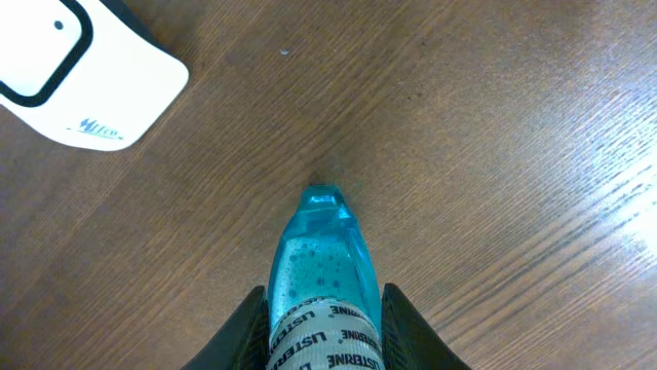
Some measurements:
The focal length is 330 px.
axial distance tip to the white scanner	5 inches
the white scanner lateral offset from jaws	6 inches left
